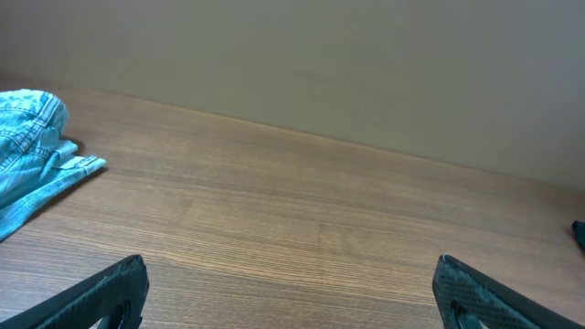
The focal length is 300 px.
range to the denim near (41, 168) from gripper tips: 375 mm.
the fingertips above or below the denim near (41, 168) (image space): Below.
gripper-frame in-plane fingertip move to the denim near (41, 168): Left 287 mm, down 79 mm.
